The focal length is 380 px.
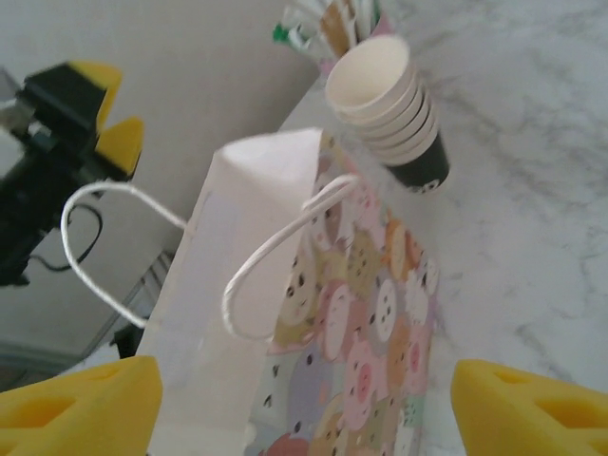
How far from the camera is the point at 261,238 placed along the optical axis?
1.089ft

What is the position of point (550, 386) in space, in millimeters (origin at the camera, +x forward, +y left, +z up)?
(74, -49, -31)

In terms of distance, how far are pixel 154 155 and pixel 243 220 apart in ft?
1.46

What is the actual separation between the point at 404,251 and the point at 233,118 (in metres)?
0.52

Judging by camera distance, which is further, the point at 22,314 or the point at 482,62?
the point at 22,314

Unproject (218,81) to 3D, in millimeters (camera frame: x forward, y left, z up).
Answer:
(694, 158, 280)

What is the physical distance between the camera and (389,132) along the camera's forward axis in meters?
0.39

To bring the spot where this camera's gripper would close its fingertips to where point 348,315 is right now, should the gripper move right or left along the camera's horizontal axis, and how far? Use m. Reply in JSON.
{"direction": "right", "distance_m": 0.030}

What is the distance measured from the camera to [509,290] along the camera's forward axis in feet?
1.27

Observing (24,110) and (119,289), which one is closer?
(24,110)

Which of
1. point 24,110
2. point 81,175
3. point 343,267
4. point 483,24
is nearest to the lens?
point 343,267

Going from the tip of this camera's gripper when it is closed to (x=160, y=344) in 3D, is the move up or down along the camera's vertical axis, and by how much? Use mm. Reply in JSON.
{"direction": "down", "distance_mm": 47}

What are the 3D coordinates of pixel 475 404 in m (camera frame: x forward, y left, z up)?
(0.081, -0.038, -0.038)

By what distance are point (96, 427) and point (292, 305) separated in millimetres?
145

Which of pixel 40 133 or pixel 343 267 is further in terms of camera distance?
pixel 40 133

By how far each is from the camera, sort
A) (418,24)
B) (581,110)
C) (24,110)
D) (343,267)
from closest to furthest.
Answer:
(343,267) → (24,110) → (581,110) → (418,24)

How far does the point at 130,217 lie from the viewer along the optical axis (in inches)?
28.16

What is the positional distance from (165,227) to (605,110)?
0.73 m

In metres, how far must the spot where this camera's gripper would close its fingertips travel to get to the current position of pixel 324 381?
0.15

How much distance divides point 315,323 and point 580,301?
0.28 m

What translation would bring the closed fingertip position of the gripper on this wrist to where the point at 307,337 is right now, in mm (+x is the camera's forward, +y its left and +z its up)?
(126, -1, -26)

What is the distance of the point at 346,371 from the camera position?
253 mm

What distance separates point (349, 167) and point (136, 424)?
0.716 ft

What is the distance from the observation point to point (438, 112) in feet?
1.77

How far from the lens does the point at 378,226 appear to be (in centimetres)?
30.4

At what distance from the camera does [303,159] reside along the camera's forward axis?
27.9 cm

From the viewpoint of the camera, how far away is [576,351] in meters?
0.34
